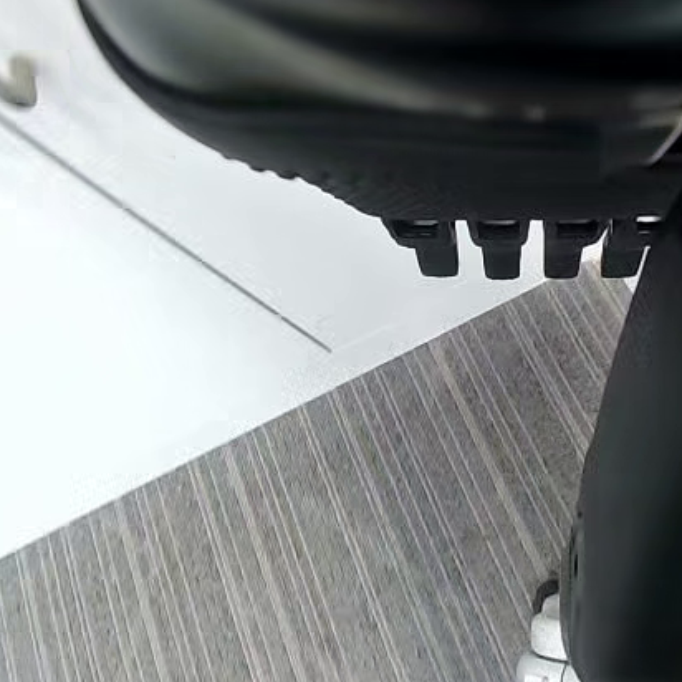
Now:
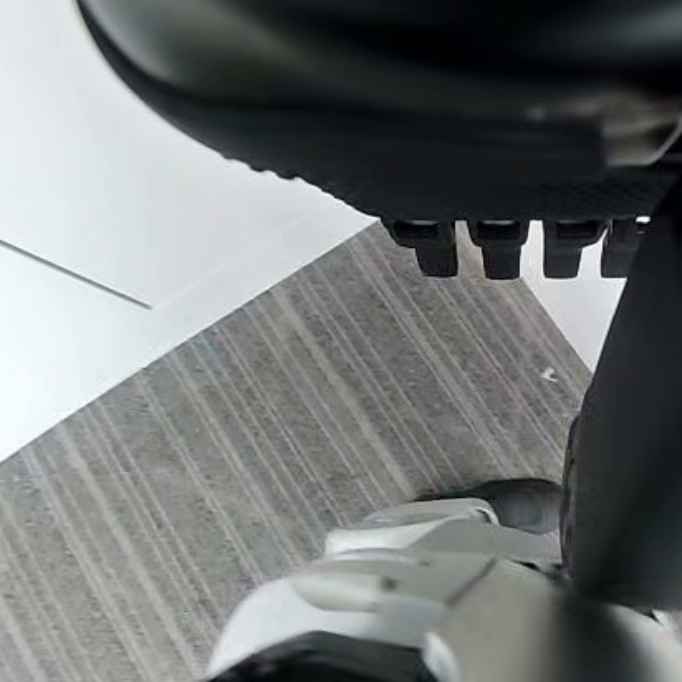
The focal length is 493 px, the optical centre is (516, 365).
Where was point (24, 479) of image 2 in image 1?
[186, 490]
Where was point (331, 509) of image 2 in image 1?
[460, 568]
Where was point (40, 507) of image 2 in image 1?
[196, 519]
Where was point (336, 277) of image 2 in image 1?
[489, 337]
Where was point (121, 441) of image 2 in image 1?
[278, 467]
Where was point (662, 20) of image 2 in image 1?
on the gripper
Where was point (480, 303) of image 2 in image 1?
hidden
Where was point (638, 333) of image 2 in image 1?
on the gripper
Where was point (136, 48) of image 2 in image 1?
on the gripper
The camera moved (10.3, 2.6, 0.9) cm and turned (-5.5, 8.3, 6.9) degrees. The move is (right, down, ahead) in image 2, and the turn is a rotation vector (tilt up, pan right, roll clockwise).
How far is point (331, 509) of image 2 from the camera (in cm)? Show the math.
Same point in image 1: (460, 568)
Lens distortion: small
Corrected for the turn = (460, 568) rotated by (5.5, -8.3, -6.9) degrees = (411, 528)
Disparity in x = 411 − 331 = 80 px
Pixels from centre = 411 − 516 = -105 px
Depth = (focal length × move right − pixels from centre × move ahead) ÷ disparity = (493 × 10.3 − (-105) × 0.9) ÷ 80 = (5077.9 − (-94.5)) ÷ 80 = 5172.4 ÷ 80 = 64.7 cm
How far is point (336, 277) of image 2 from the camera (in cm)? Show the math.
Same point in image 1: (489, 337)
Lens distortion: small
Corrected for the turn = (489, 337) rotated by (5.5, -8.3, -6.9) degrees = (410, 296)
Disparity in x = 410 − 336 = 74 px
Pixels from centre = 410 − 516 = -106 px
Depth = (focal length × move right − pixels from centre × move ahead) ÷ disparity = (493 × 10.3 − (-106) × 0.9) ÷ 74 = (5077.9 − (-95.4)) ÷ 74 = 5173.3 ÷ 74 = 69.9 cm
